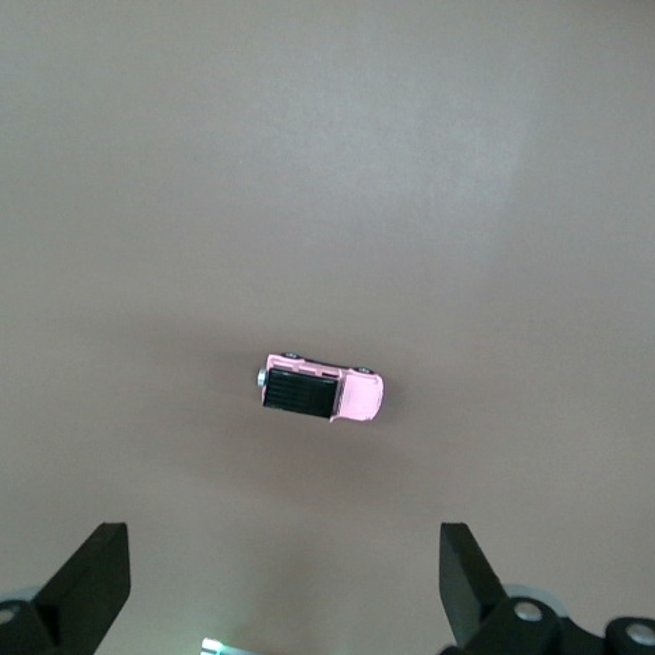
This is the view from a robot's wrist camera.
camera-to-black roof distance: 53.4 centimeters.
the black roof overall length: 7.0 centimeters.
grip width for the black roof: 3.8 centimeters.
